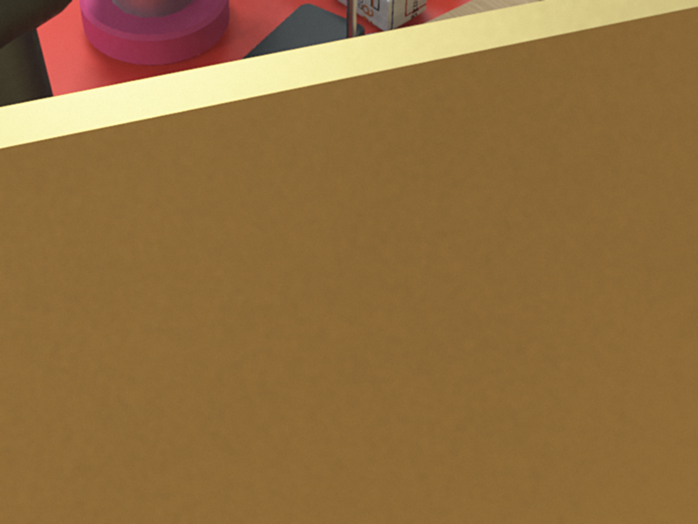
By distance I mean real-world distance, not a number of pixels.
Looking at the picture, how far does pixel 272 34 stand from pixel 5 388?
0.843 meters

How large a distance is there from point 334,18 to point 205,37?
4.82 inches

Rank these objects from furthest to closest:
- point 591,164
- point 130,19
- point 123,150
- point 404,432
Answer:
point 130,19
point 404,432
point 591,164
point 123,150

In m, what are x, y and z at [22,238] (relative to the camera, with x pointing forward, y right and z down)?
(0.536, -0.115, -0.008)

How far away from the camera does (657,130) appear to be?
603 mm

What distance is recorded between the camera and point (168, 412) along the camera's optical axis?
0.633 metres

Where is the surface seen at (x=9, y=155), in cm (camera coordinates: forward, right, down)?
(50.7, -11.3, -3.6)

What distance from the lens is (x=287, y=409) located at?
2.155ft

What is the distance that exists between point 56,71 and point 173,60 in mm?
105

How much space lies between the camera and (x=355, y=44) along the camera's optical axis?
543 millimetres

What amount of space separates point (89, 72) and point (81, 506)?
768mm

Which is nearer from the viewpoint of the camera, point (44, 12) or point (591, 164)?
point (591, 164)

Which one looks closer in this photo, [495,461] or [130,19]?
[495,461]

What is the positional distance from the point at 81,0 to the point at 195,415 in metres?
0.824

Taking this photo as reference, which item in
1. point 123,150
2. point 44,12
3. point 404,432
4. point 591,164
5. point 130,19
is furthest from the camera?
point 130,19

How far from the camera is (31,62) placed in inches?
29.90

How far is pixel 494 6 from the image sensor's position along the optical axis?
1.421 meters

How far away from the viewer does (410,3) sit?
55.36 inches

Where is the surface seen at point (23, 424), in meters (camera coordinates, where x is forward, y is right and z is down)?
(0.609, -0.130, 0.065)

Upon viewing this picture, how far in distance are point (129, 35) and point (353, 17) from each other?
200 mm

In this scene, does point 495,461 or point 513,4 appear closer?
point 495,461

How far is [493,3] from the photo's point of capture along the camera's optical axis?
142.4cm

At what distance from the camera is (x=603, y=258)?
65.1 cm
